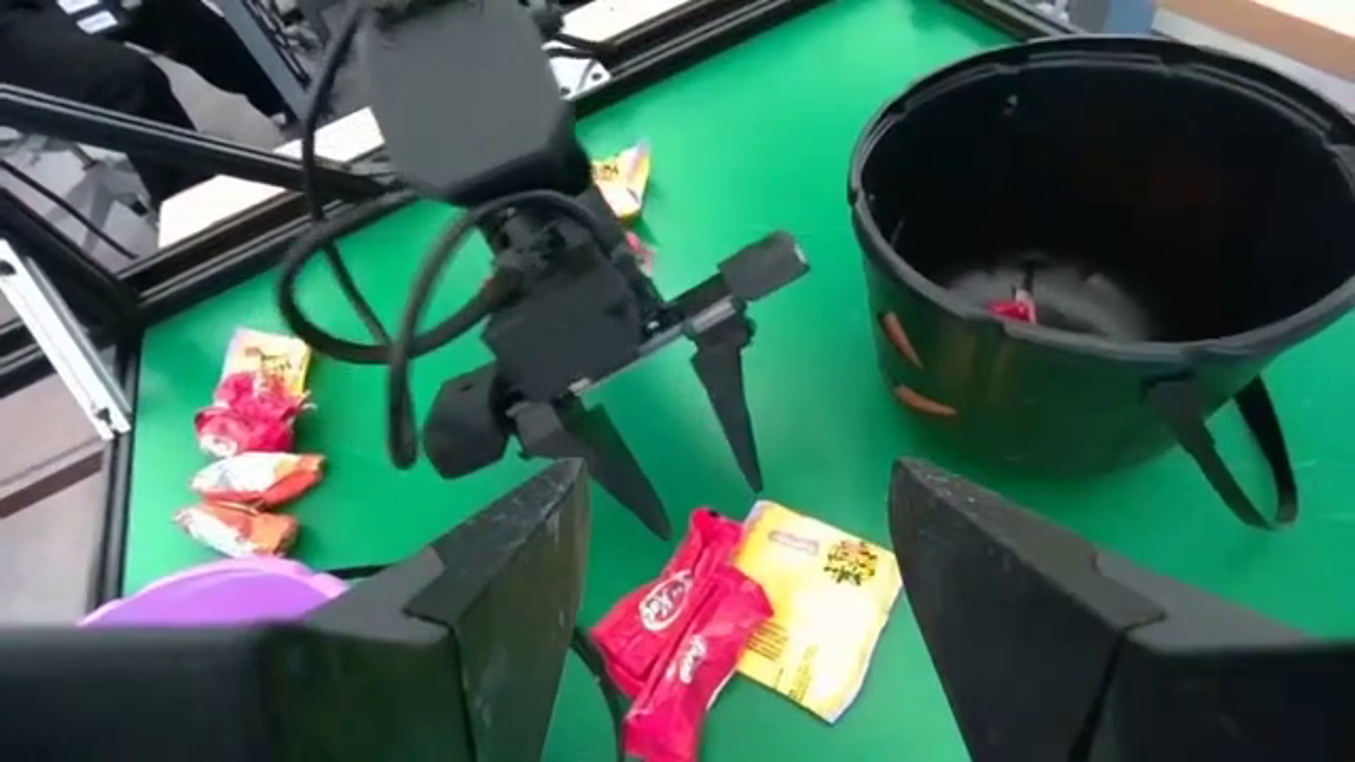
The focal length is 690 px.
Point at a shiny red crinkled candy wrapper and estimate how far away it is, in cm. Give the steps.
Pixel: (638, 633)
Endpoints: (608, 670), (737, 523)
Size in pixels = √((737 - 608)² + (670 - 523)²) = 196 px
Physical size ≈ 8.9 cm
Depth = focal length × physical size / size in pixels = 690 × 8.9 / 196 = 31.3 cm
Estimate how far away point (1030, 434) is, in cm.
27.3
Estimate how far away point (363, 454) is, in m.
0.429
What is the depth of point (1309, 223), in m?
0.257
